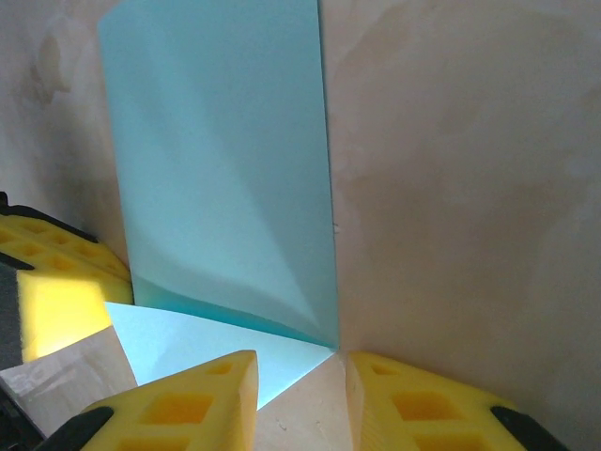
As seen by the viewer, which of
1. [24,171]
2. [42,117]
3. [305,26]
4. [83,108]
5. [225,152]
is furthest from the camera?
[24,171]

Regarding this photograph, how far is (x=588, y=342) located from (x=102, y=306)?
0.152 meters

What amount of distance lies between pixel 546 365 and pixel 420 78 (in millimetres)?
58

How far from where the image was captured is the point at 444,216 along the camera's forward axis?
7.3 cm

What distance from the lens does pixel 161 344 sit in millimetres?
141

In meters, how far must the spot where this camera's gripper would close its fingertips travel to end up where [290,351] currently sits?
0.015

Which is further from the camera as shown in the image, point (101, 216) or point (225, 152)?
point (101, 216)

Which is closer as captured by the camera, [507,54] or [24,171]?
[507,54]

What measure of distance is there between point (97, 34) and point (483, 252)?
15.3 centimetres

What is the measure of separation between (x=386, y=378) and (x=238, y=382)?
0.030 metres

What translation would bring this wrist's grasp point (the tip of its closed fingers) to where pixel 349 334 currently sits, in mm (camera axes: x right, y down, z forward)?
(12, -9, 0)

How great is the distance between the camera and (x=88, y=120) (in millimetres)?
157

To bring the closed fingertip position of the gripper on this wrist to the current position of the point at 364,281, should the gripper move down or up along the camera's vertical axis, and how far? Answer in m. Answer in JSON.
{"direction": "up", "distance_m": 0.023}

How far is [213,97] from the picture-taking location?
0.349 feet

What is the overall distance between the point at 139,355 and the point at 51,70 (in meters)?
0.137

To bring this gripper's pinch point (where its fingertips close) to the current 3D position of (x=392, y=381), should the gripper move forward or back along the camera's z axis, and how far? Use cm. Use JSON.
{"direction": "back", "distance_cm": 2.1}

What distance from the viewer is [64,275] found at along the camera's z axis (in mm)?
135

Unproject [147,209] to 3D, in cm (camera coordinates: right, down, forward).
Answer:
(-5.9, -0.8, 14.1)

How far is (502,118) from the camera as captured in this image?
6.3 cm

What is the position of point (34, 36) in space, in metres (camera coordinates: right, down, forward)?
(-0.127, -0.092, 0.174)

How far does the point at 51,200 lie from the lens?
0.671 feet

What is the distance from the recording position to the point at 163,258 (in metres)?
0.141

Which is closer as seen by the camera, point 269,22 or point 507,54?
point 507,54

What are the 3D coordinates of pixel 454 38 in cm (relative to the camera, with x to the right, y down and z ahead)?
(2.7, -3.4, 6.5)

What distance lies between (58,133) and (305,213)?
0.153 m

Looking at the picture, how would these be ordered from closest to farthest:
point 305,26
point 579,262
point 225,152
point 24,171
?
point 579,262
point 305,26
point 225,152
point 24,171

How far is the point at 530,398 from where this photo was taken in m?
0.069
